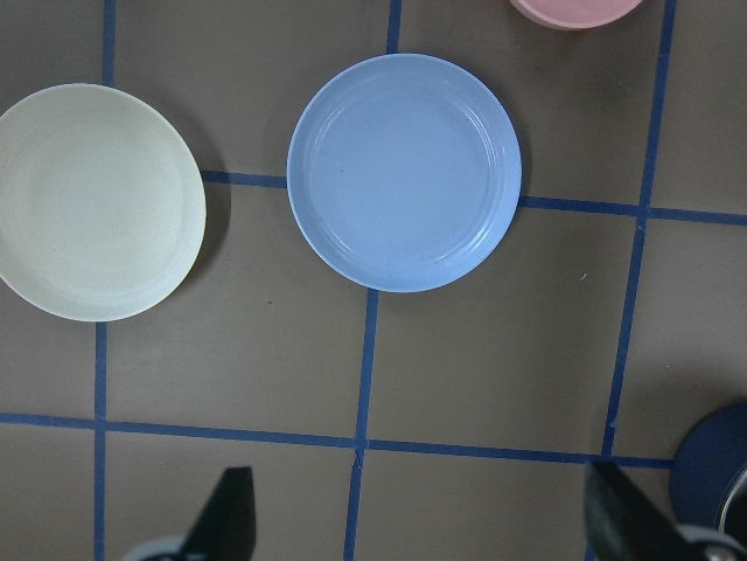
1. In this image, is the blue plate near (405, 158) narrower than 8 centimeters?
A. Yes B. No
B
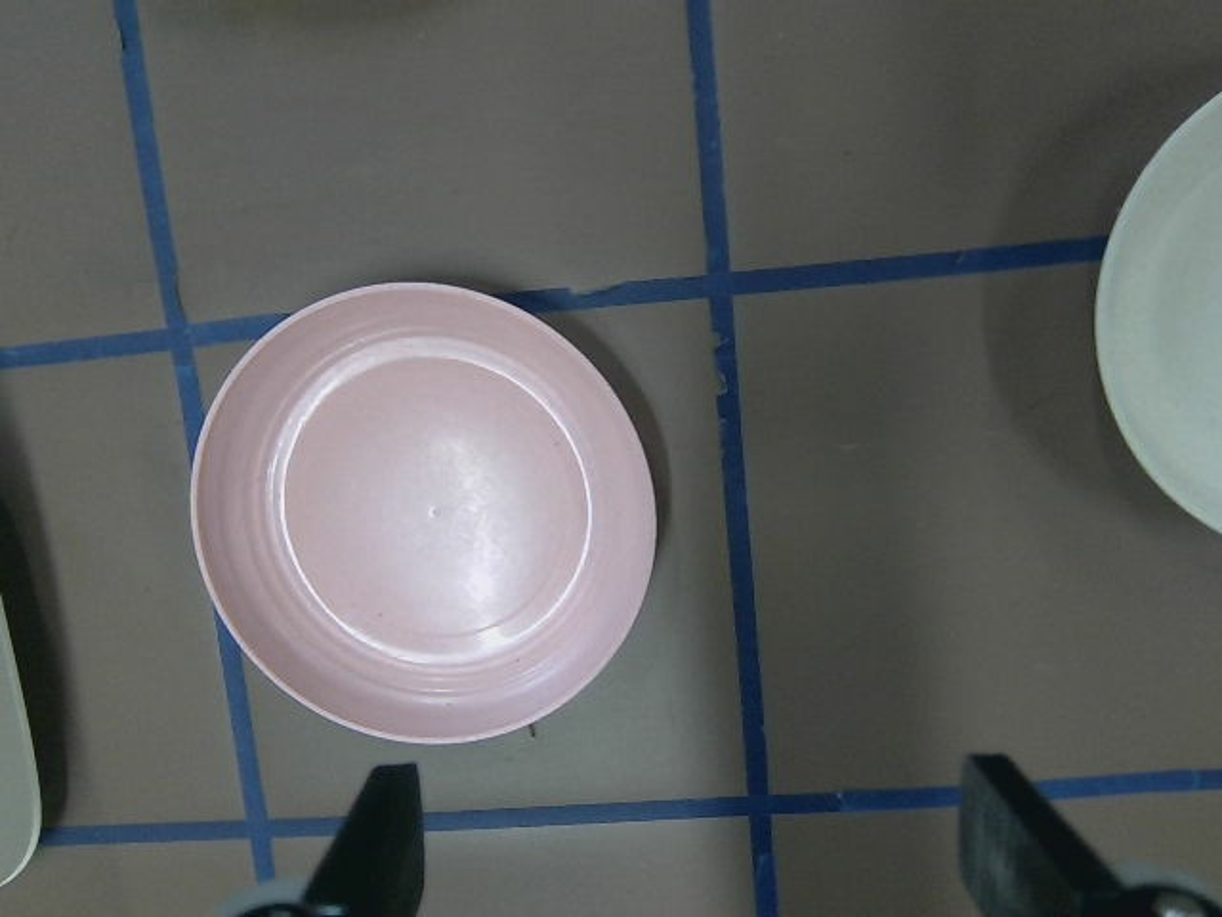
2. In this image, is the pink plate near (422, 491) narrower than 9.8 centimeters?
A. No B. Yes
A
